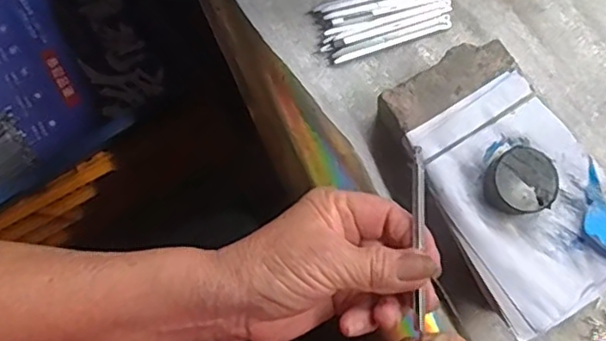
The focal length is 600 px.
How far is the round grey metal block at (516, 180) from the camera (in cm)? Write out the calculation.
Edge pixels: (482, 179), (559, 179)
True size ≈ 4.6 cm
Apparent size = 559 - 482 = 77 px
Depth = focal length × true size / apparent size = 600 × 4.6 / 77 = 35.8 cm
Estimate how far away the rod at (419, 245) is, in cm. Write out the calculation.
Edge pixels: (419, 147), (418, 335)
True size ≈ 9.5 cm
Apparent size = √((419 - 418)² + (335 - 147)²) = 188 px
Depth = focal length × true size / apparent size = 600 × 9.5 / 188 = 30.3 cm
